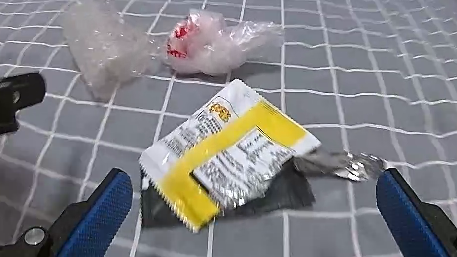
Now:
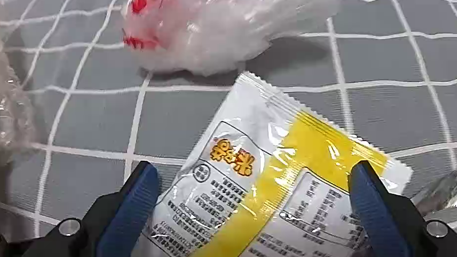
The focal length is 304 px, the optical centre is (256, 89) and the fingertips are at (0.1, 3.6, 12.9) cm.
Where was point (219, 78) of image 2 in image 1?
[219, 78]
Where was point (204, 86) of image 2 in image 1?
[211, 83]
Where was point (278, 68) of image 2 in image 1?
[249, 75]
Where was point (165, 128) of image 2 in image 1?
[185, 101]
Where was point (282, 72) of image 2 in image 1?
[250, 77]
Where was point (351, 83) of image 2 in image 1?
[288, 89]
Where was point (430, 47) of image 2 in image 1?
[344, 75]
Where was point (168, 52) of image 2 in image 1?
[192, 60]
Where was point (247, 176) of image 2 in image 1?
[224, 121]
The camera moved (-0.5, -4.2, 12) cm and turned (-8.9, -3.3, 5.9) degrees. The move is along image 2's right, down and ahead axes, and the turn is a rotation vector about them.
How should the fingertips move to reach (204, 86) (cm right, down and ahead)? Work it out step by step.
Match in image 1: (211, 83)
Lens distortion: small
Corrected for the turn = (211, 83) rotated by (8.9, 3.3, -5.9) degrees = (225, 39)
Disparity in y = 39 - 86 = -47 px
Pixels from centre = 39 - 89 = -50 px
Depth = (focal length * move down - pixels from centre * move ahead) / disparity = (304 * (-4.2) - (-50) * 12) / (-47) = (-1276.8 - (-600)) / (-47) = -676.8 / (-47) = 14.4 cm
Right of the camera = (x - centre x) * depth / focal length = (204 - 256) * 14.4 / 304 = -2.5 cm
Down from the camera = (y - centre y) * depth / focal length = (86 - 89) * 14.4 / 304 = -0.1 cm
Offset = (right, down, depth) - fingertips = (-2.5, -0.1, 14.4) - (0.1, 3.6, 12.9) = (-2.6, -3.7, 1.5) cm
Is that point where the fingertips would close? no
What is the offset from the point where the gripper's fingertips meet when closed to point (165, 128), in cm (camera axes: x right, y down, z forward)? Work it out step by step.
Match in image 1: (185, 101)
Lens distortion: small
Corrected for the turn = (185, 101) rotated by (8.9, 3.3, -5.9) degrees = (202, 60)
Disparity in y = 60 - 128 = -68 px
Pixels from centre = 60 - 89 = -29 px
Depth = (focal length * move down - pixels from centre * move ahead) / disparity = (304 * (-4.2) - (-29) * 12) / (-68) = (-1276.8 - (-348)) / (-68) = -928.8 / (-68) = 13.7 cm
Right of the camera ≈ -4.3 cm
Down from the camera ≈ 1.8 cm
Offset = (right, down, depth) - fingertips = (-4.3, 1.8, 13.7) - (0.1, 3.6, 12.9) = (-4.4, -1.8, 0.8) cm
Is that point where the fingertips would close? maybe
